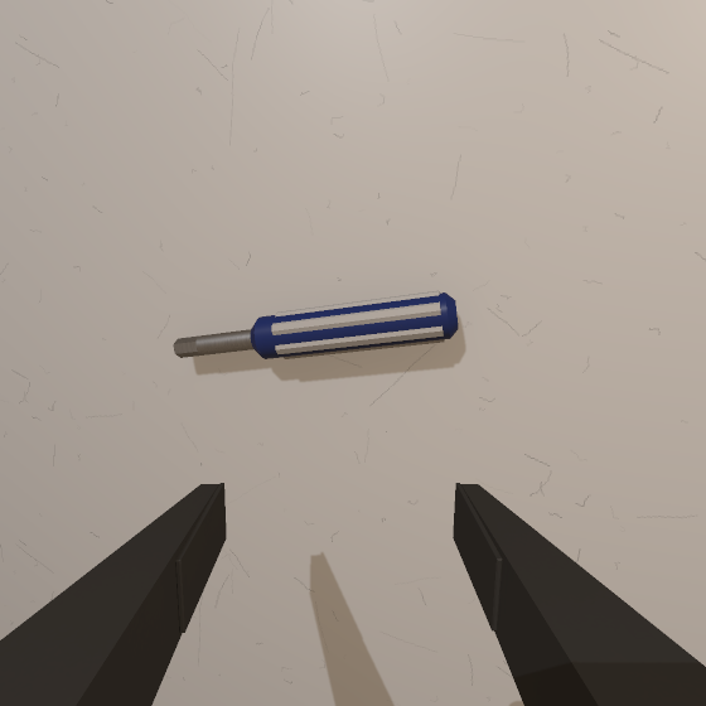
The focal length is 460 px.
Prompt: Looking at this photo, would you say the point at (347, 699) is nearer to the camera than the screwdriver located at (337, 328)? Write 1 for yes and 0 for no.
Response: 0

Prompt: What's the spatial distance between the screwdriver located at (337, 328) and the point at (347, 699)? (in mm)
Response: 154 mm.

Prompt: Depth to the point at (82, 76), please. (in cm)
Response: 18.1 cm.

